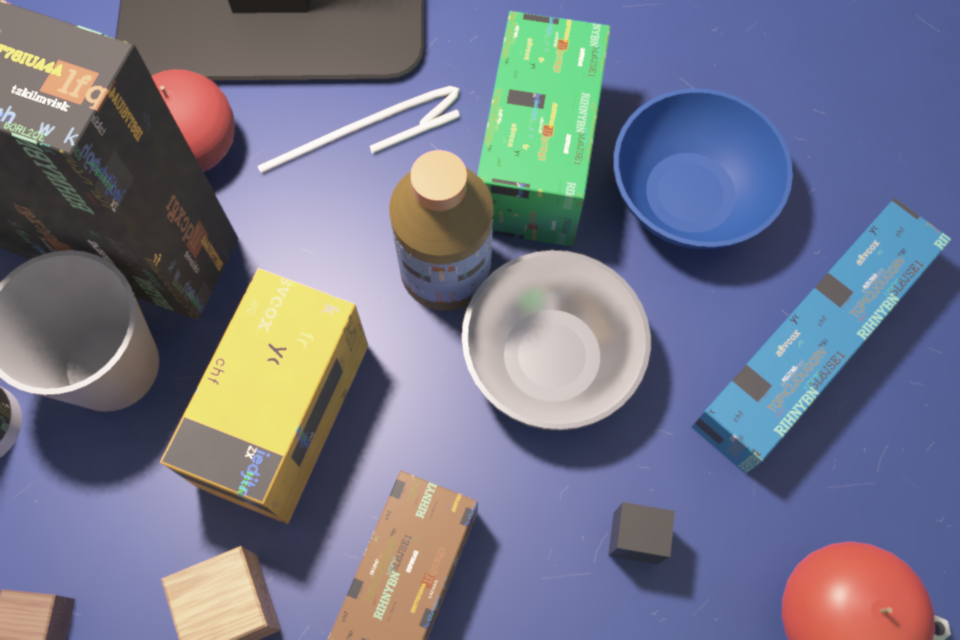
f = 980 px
Q: Estimate depth: the box at [820, 336]. A rough figure will do.
A: 59 centimetres
Q: How far into the scene is the block at [641, 533], counting from the camera? A rough figure will do.
A: 55 centimetres
Q: Okay, the point at [589, 109] versus the point at [699, 6]: which one's closer to the camera?
A: The point at [589, 109]
Q: Between the box at [820, 336] and the block at [641, 533], how far is it? A rough figure will do.
A: 16 centimetres
Q: What's the length of the vector from the point at [339, 437] to the point at [320, 367]? A rough figure will do.
A: 8 centimetres
Q: What is the depth value of the point at [339, 437]? A rough figure will do.
A: 61 centimetres
Q: How far into the scene is the point at [320, 367], counting from the camera? A rough figure will do.
A: 55 centimetres
